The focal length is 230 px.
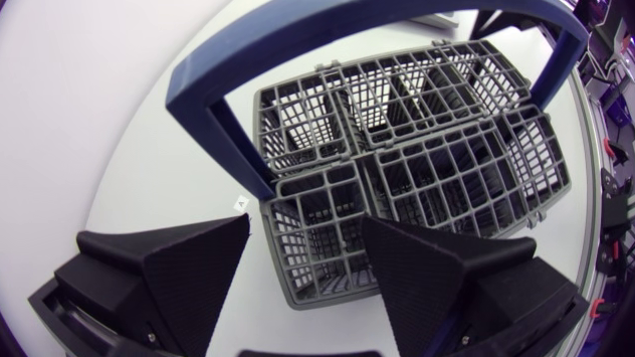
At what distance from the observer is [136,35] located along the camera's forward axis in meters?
0.292

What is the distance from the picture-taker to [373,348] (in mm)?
183

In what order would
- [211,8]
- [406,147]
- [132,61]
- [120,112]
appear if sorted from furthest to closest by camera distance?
[211,8] → [120,112] → [132,61] → [406,147]

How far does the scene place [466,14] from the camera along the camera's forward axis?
0.303 m

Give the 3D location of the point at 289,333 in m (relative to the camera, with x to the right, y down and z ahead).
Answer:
(-0.028, 0.167, 0.202)

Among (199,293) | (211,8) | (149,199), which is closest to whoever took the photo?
(199,293)

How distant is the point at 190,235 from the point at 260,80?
30.9cm

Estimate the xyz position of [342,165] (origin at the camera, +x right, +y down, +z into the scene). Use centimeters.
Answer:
(1.4, -0.7, 12.8)

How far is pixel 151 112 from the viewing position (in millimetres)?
355

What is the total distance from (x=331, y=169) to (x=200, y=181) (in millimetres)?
225

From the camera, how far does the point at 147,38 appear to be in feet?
1.054

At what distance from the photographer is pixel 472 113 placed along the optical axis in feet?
0.411

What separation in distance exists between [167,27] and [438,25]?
569mm

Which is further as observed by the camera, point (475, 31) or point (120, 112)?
point (120, 112)

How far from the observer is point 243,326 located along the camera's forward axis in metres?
0.211

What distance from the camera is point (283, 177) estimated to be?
132mm

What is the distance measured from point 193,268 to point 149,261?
0.069ft

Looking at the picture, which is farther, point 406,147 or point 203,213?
point 203,213

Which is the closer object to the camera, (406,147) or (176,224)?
(406,147)

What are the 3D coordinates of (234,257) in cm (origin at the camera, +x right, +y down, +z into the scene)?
(-3.5, 3.5, 8.9)

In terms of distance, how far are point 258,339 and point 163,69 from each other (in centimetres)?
56.5

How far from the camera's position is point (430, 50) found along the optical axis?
13.9 cm

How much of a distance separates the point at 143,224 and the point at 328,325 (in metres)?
0.302
